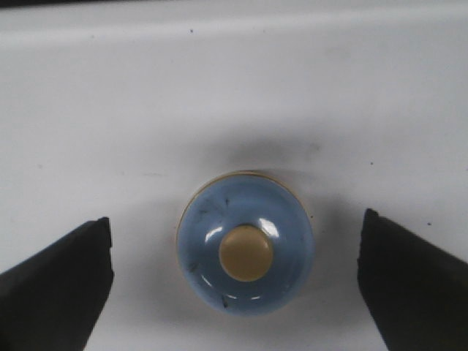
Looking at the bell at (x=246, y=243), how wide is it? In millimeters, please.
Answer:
Probably around 56 mm.
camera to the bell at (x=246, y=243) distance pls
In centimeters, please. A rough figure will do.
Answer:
It's 14 cm away.
